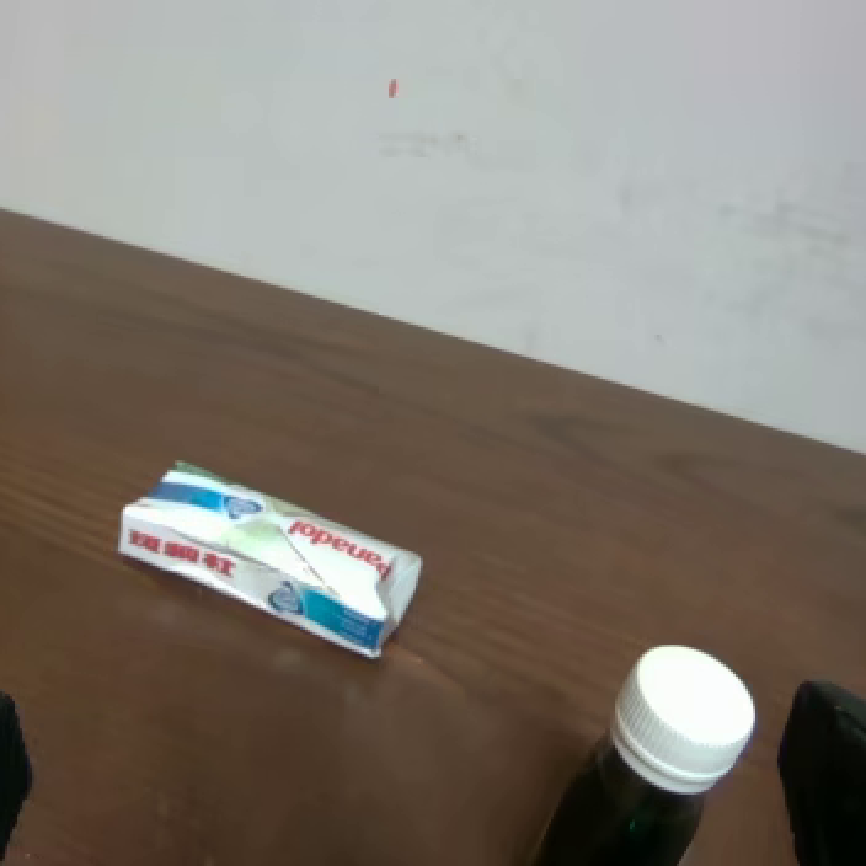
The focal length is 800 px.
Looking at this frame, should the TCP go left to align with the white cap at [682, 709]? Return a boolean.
false
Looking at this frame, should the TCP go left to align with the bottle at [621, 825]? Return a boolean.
false
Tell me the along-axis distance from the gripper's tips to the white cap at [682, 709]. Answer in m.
about 0.067 m
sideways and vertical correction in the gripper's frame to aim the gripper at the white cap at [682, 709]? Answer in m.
right 0.069 m, down 0.063 m
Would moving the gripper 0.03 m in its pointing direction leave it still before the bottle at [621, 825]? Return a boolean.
true
